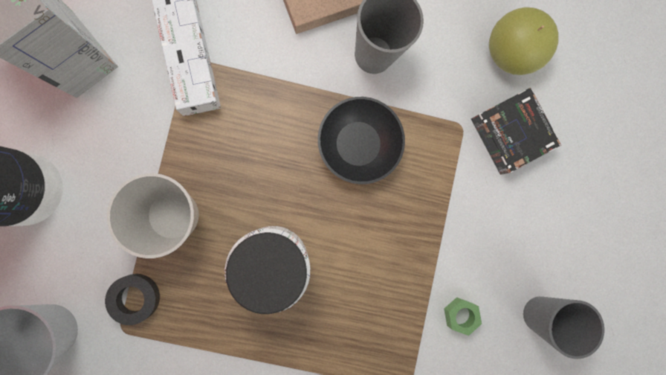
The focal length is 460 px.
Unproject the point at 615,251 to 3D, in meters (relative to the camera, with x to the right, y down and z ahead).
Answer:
(0.373, 0.085, 0.611)

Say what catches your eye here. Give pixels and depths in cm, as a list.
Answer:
- cup [568,326]: 57.2 cm
- jar [267,270]: 45.3 cm
- bowl [361,140]: 58.7 cm

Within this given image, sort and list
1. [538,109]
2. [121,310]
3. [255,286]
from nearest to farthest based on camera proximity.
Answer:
[255,286] < [121,310] < [538,109]

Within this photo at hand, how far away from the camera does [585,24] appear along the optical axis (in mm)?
626

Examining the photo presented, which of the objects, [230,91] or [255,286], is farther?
[230,91]

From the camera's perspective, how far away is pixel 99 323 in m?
0.557

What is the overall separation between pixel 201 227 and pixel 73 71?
0.740 ft

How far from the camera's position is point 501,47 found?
0.560 m

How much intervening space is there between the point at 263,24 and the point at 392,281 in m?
0.367

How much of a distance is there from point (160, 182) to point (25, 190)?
13.4 cm

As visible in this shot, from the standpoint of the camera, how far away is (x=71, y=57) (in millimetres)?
495

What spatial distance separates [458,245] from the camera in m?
0.596

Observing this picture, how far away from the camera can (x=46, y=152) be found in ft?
1.850

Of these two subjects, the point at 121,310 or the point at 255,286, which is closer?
the point at 255,286

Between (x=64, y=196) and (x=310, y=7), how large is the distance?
379 mm

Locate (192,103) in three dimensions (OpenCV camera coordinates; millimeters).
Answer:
(-165, -98, 541)

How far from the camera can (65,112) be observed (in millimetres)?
568

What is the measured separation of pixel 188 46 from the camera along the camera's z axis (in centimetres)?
54.4
